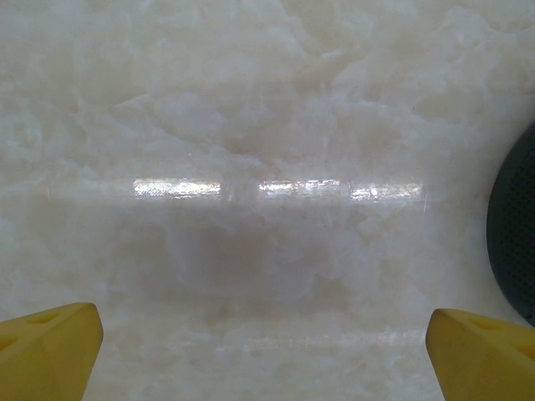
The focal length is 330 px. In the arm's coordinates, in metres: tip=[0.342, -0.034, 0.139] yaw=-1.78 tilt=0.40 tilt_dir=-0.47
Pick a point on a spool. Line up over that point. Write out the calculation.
Spool: pixel (514, 225)
Where the gripper would land: (244, 242)
Error right in the picture ≈ 0.178 m
Error up in the picture ≈ 0.011 m
Picture right, in the arm's axes = (cos(yaw), sin(yaw)) = (cos(-1.78), sin(-1.78)) = (-0.208, -0.978)
Picture up, in the arm's axes = (-sin(yaw), cos(yaw)) = (0.978, -0.208)
Move = error right × picture right + error up × picture up = 0.178 × (-0.208, -0.978) + 0.011 × (0.978, -0.208) = (-0.026, -0.176) m
New position = tip + move = (0.342, -0.034) + (-0.026, -0.176) = (0.316, -0.210) m
Distance to move = √((-0.026)² + (-0.176)²) = 0.178 m
Already lined up (within 0.02 m)? 0.178 ≥ 0.02, so no
